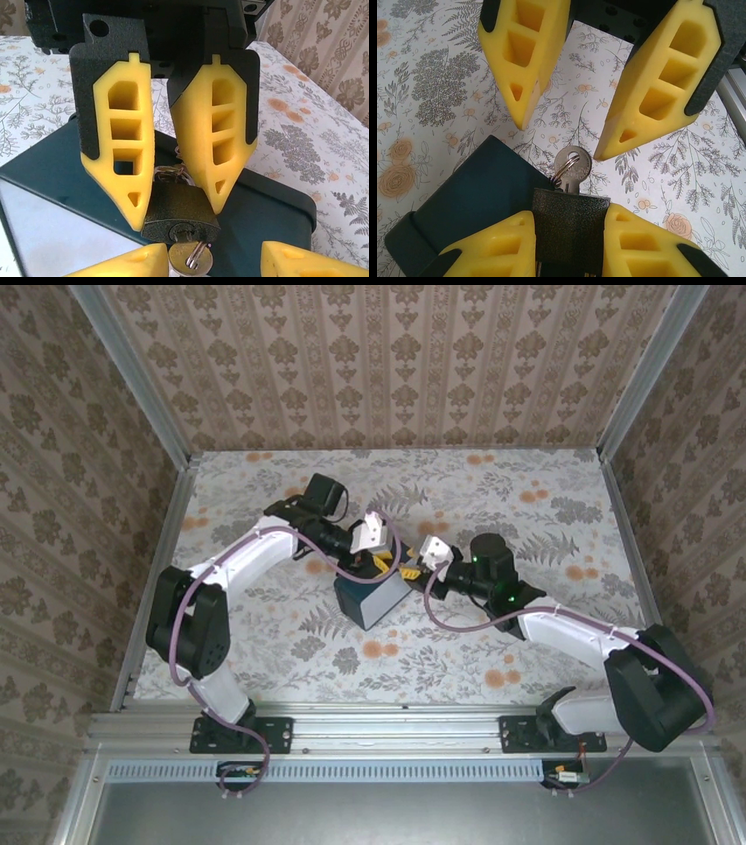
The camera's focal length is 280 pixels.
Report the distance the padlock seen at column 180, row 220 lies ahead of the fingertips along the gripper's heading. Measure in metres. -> 0.015
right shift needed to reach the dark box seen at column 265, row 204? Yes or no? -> yes
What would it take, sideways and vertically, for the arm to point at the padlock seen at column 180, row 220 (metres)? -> 0.013 to the left, 0.003 up
